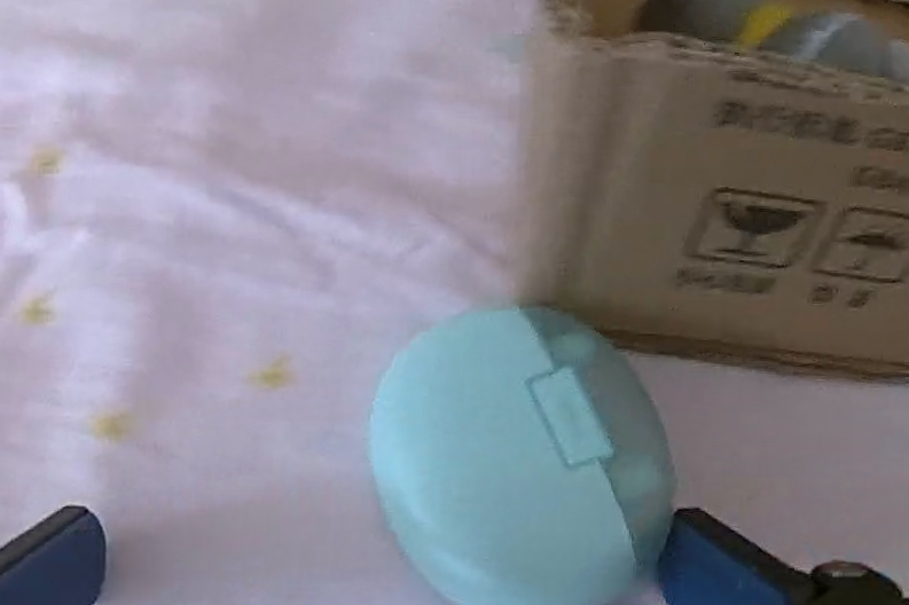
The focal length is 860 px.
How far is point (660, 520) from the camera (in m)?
0.128
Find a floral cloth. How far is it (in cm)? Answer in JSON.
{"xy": [46, 116], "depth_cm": 20.5}
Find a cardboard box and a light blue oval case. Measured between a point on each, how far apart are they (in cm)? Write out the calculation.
Cardboard box: pixel (906, 256), depth: about 13.1 cm
Light blue oval case: pixel (520, 466), depth: about 12.9 cm
Offset in the image plane: about 7.9 cm
Depth offset = 13.1 - 12.9 = 0.2 cm
Total distance = sqrt(offset in the image plane^2 + depth offset^2) = sqrt(7.9^2 + 0.2^2) = 7.9 cm
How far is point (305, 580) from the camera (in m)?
0.147
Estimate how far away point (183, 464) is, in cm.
15.8
